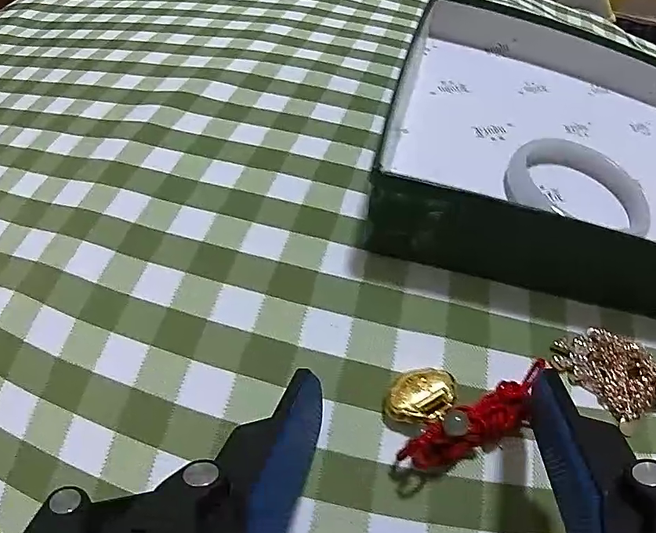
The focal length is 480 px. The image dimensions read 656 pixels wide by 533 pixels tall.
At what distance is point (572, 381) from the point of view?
0.446 feet

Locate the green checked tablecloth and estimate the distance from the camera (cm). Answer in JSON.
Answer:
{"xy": [114, 195], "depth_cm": 17.7}

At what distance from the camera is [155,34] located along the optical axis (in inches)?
10.79

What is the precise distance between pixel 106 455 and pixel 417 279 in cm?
11.2

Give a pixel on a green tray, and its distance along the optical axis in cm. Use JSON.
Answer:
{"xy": [624, 281], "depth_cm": 14.4}

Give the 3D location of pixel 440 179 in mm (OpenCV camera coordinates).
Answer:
(46, -36, 193)

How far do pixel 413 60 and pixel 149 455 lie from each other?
0.198 meters

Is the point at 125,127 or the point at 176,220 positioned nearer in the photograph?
the point at 176,220

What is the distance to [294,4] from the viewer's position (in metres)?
0.317

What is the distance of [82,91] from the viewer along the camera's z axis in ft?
0.745

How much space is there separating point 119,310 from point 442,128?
0.527ft

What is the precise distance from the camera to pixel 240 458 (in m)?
0.084

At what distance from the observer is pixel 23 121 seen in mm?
209

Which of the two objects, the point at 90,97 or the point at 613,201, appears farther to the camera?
the point at 90,97

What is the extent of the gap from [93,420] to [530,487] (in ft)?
0.402

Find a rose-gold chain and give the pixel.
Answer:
(620,375)

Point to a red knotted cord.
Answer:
(455, 418)

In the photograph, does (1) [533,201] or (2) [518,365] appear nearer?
(2) [518,365]

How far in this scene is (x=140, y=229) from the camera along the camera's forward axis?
0.166 meters

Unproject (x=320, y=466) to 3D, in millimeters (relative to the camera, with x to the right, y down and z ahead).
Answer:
(-4, 51, 118)

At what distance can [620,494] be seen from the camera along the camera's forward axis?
0.210ft
